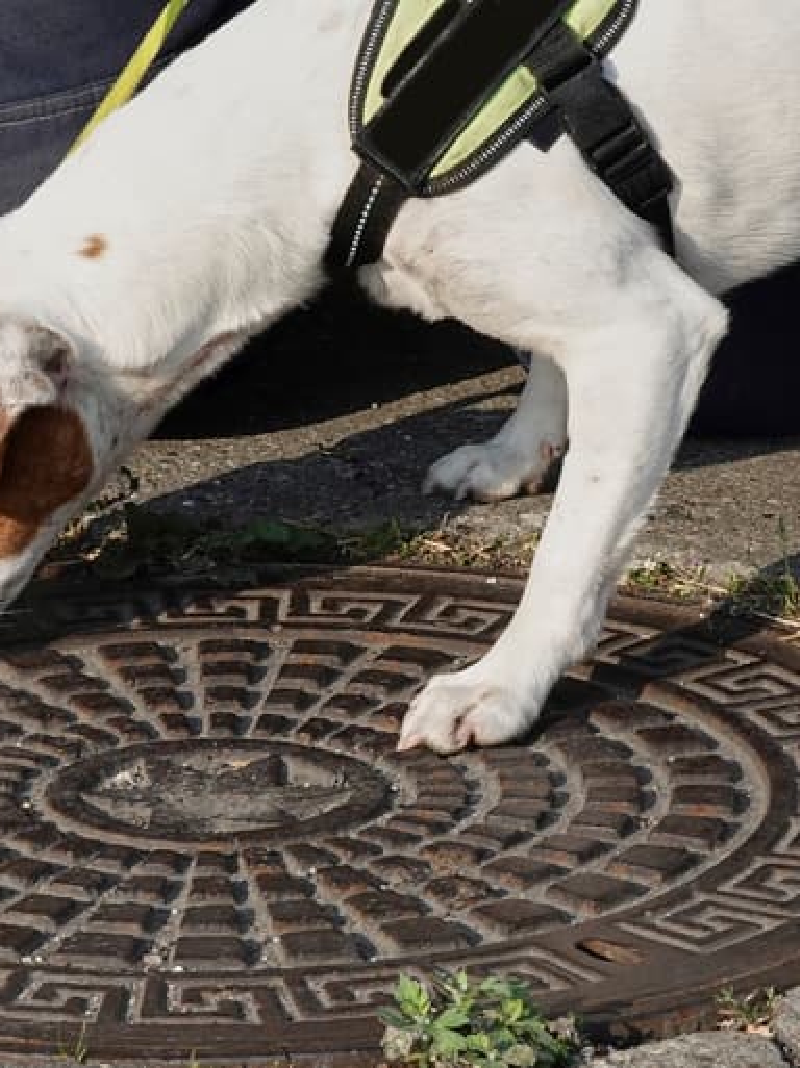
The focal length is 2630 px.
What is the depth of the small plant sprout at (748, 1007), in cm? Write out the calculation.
Opposite edges: (715, 1010), (773, 1010)
Real size ≈ 5.8 cm
Size in pixels = 773 - 715 = 58 px
Distance from the camera = focal length * real size / size in pixels = 2630 * 5.8 / 58 = 263.0 cm
